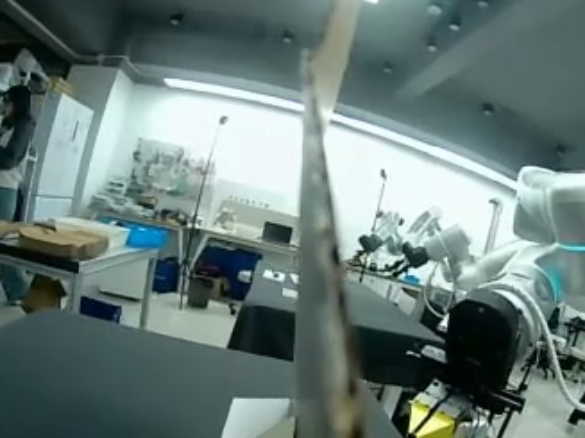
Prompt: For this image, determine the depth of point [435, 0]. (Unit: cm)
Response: Maybe 273.1 centimetres.

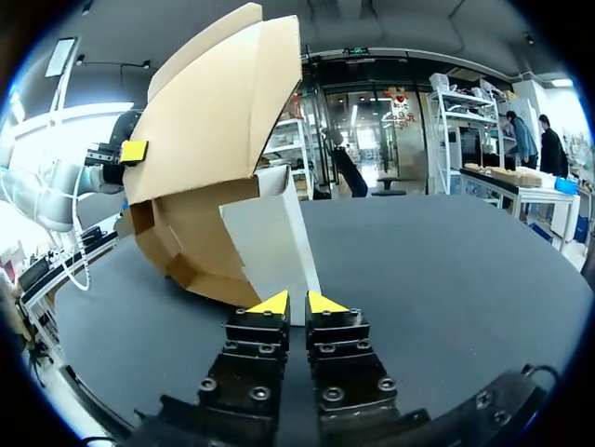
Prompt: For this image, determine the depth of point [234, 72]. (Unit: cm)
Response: Maybe 10.2 centimetres.

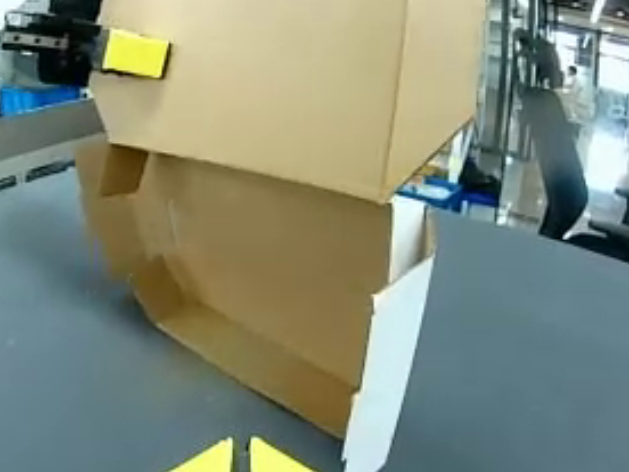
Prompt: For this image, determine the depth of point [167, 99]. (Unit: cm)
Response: Maybe 24.8 centimetres.

